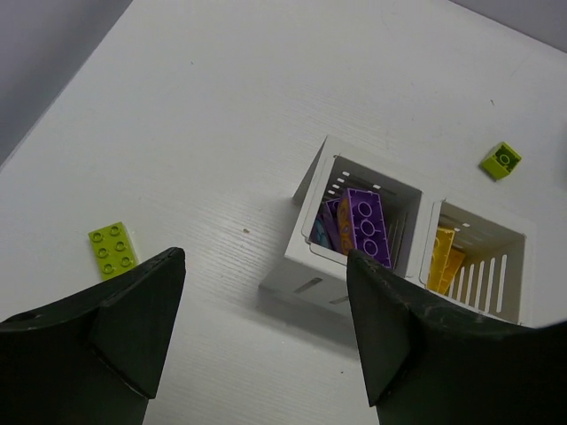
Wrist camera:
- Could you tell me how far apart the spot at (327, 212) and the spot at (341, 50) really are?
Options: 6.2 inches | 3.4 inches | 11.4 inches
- 11.4 inches
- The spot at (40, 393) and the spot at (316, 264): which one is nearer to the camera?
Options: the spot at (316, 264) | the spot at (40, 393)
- the spot at (40, 393)
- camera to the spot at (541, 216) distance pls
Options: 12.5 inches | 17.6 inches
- 17.6 inches
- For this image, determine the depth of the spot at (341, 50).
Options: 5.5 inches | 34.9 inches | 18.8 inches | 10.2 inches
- 18.8 inches
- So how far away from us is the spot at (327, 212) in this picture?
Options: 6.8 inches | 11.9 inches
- 11.9 inches
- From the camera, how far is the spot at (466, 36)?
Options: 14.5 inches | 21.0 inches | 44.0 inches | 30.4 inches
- 21.0 inches
